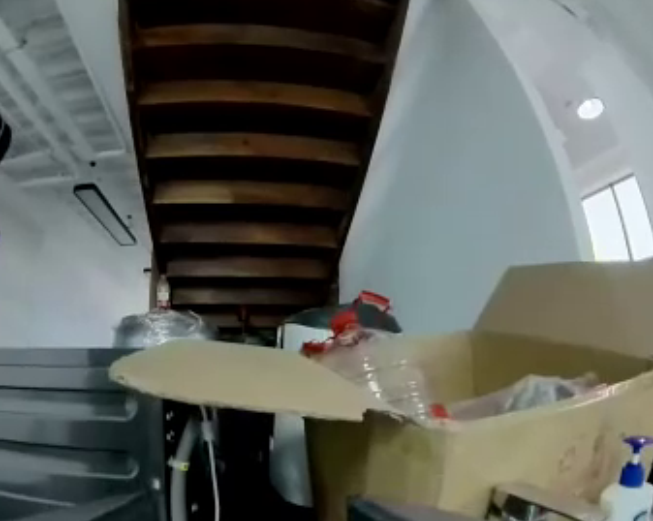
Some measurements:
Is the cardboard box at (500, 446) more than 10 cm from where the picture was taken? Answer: yep
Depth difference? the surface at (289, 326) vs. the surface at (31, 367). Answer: 94.5 cm
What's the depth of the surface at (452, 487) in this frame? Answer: 20.2 cm
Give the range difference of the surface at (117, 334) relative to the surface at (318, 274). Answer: -97.1 cm
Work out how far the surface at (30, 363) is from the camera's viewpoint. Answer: 28.6 cm
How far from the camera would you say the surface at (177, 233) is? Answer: 168.4 cm
